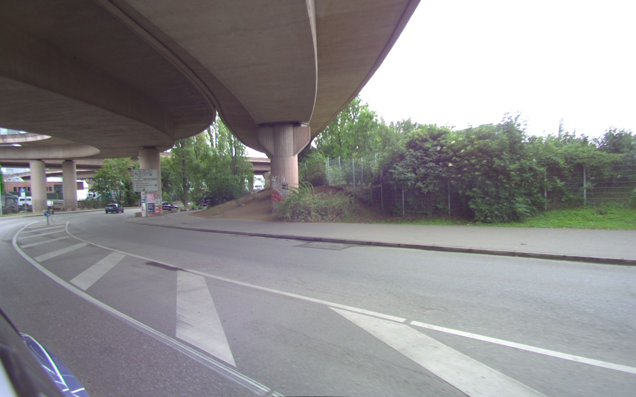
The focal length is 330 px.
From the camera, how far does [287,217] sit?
18614mm

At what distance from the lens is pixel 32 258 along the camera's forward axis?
30.8 feet

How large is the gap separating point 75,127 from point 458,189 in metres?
22.8

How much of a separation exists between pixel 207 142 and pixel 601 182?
6735 cm

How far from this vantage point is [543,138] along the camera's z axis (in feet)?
44.9

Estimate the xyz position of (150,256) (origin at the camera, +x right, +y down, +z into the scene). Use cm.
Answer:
(-467, 164, 948)

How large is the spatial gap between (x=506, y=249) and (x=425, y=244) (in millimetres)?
2039

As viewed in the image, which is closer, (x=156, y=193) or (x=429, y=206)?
(x=429, y=206)

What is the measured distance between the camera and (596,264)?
6841 mm

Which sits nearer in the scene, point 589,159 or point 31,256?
point 31,256

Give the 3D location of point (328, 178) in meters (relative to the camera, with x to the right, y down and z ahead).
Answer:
(1.23, -1.49, 26.55)

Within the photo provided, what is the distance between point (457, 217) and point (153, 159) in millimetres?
31236

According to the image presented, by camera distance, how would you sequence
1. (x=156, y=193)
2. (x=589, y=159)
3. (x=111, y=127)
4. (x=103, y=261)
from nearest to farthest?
(x=103, y=261)
(x=589, y=159)
(x=111, y=127)
(x=156, y=193)

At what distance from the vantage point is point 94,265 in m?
8.16

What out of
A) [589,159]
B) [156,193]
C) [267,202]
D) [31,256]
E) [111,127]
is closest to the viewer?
[31,256]

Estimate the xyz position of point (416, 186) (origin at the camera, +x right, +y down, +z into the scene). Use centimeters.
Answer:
(508, -50, 1626)

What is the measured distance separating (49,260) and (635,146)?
2133 centimetres

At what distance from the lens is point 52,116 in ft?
56.9

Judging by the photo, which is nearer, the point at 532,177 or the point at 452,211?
the point at 532,177

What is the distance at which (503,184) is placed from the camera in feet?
43.2

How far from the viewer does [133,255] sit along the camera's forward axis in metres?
9.53

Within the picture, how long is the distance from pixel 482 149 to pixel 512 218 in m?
2.97

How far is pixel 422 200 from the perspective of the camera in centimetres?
1689
